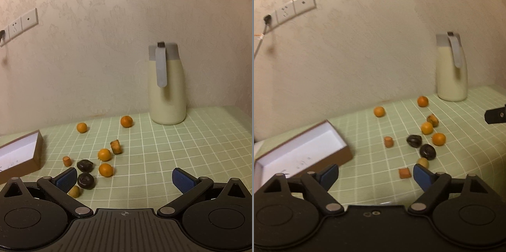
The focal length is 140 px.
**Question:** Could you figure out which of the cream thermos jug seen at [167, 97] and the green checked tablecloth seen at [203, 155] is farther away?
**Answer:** The cream thermos jug.

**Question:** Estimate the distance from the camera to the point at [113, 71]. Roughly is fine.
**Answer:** 54 cm.

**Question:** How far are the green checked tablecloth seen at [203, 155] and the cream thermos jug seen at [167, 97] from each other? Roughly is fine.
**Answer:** 20 cm.

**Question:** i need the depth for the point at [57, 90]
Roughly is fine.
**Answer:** 57 cm.

